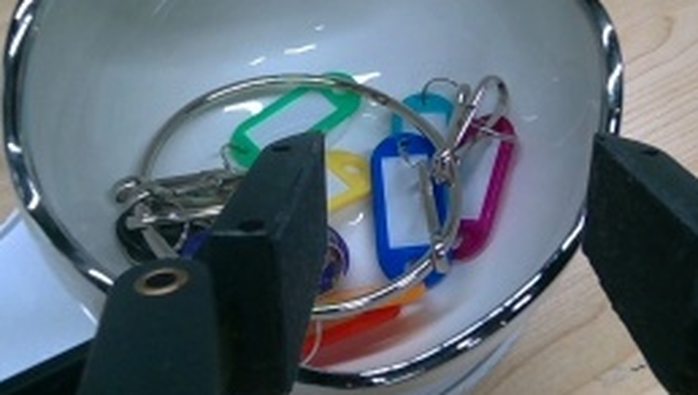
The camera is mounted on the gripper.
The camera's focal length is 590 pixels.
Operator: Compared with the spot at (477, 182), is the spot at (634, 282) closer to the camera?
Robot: yes
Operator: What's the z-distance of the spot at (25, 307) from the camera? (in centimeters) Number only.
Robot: 17.7
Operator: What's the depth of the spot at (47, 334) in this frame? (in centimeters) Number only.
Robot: 17.3
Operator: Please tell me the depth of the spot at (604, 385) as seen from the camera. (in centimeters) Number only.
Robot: 18.0
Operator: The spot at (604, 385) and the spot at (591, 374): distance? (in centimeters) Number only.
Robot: 0.5
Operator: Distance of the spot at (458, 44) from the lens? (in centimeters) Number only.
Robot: 17.8
